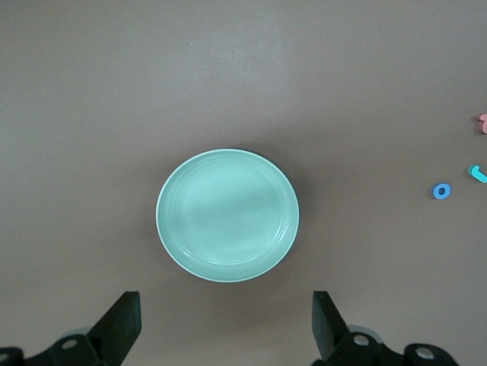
- the green plate at (227, 210) L/R of the jaws: left
- the green plate at (227, 210) approach depth from the jaw tips: 266mm
- the green plate at (227, 210) height off gripper centerline, wrist view: 5mm up
